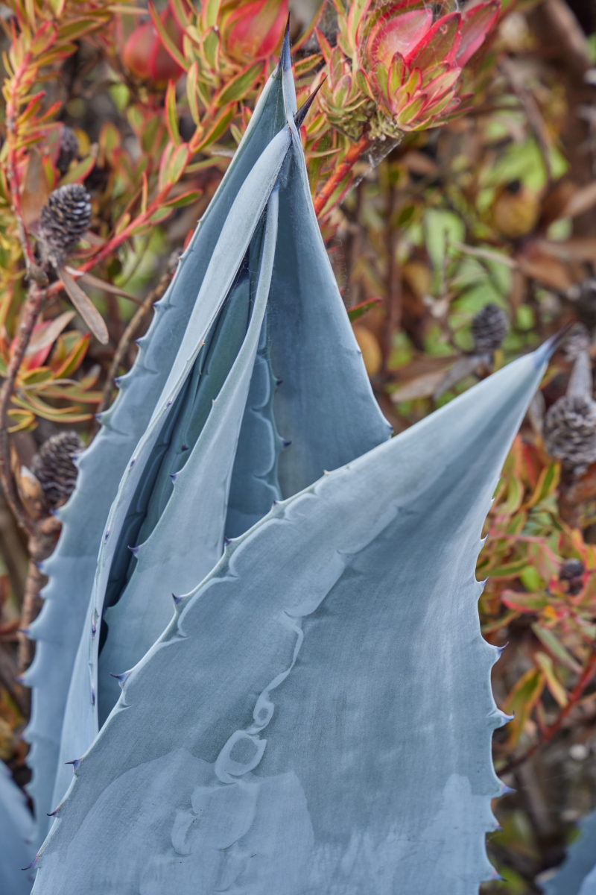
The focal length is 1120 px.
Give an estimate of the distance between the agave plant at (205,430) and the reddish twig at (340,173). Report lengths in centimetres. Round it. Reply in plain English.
Measured in 3D, the distance from the agave plant at (205,430) to the reddish twig at (340,173) is 13cm.
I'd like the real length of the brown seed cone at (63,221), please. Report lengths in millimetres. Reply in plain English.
The maximum extent of the brown seed cone at (63,221) is roughly 37mm.
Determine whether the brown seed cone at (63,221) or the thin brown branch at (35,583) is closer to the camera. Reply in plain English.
Depth-wise, of the brown seed cone at (63,221) and the thin brown branch at (35,583), the nearer is the brown seed cone.
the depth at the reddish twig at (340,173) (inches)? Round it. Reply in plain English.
In camera coordinates, the reddish twig at (340,173) has a depth of 19in.
